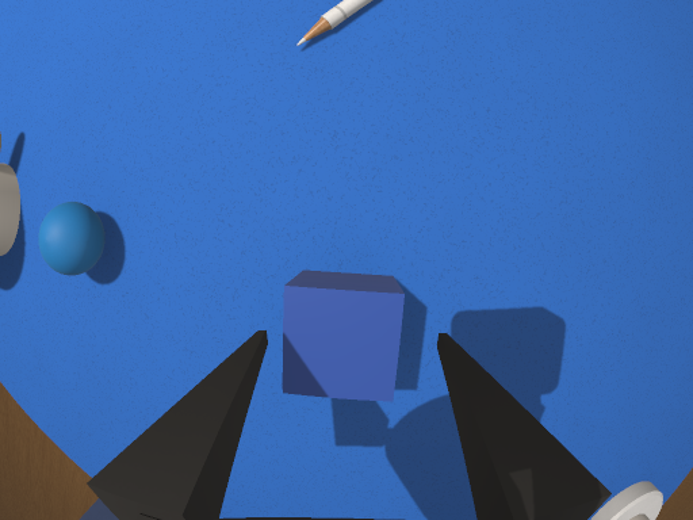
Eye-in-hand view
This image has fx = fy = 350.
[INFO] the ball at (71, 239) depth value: 14.1 centimeters.
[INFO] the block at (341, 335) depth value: 13.0 centimeters.
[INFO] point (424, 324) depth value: 17.4 centimeters.
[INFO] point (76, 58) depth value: 16.5 centimeters.
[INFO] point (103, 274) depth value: 17.9 centimeters.
